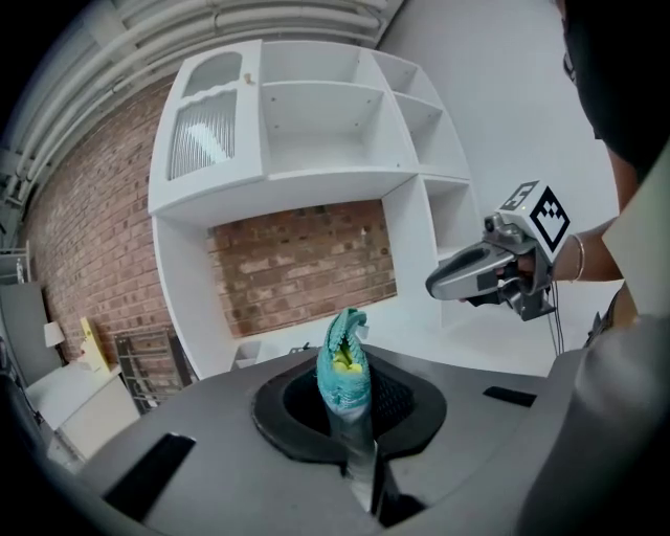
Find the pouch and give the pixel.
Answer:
(347, 360)

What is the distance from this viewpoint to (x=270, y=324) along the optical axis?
60.9 centimetres

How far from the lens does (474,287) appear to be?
0.14 metres

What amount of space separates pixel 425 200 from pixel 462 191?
26.7cm

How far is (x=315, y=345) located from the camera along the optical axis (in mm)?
563

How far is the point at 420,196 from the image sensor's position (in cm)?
41.5

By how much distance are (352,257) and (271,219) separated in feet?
1.21

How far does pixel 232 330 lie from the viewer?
565 mm

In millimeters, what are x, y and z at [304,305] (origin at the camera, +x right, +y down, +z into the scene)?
(-153, 158, 643)

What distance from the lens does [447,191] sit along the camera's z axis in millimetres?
538

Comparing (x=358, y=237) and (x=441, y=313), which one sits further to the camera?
(x=358, y=237)

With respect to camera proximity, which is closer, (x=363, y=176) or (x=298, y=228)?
(x=363, y=176)

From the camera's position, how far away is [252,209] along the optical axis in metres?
0.44

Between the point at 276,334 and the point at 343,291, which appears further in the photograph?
the point at 343,291

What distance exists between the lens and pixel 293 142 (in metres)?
0.51

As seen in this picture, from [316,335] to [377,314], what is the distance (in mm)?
256

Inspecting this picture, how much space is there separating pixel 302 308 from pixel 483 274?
61.7cm

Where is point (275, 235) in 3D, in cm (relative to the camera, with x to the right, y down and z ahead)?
(-25.6, -12.8, 59.4)
